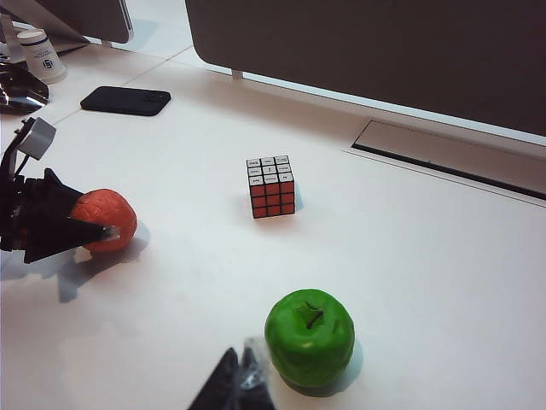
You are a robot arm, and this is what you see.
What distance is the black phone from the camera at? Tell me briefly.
The depth is 30.0 in.
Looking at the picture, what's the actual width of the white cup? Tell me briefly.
Something like 2.5 in.
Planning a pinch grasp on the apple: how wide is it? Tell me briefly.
That'd be about 2.9 in.
